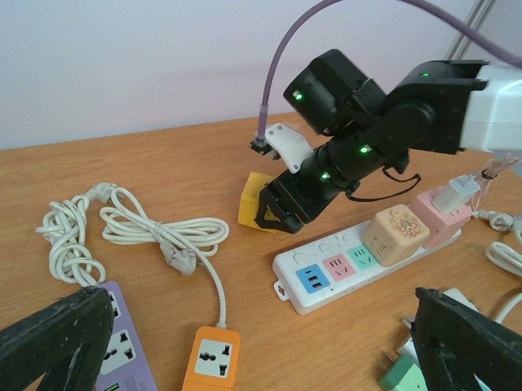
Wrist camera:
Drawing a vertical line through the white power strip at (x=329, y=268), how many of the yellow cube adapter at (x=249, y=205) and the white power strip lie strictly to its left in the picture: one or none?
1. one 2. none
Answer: 1
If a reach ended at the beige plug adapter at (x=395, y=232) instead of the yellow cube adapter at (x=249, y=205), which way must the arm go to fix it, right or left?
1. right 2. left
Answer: 2
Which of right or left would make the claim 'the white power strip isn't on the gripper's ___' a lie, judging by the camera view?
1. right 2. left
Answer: 1
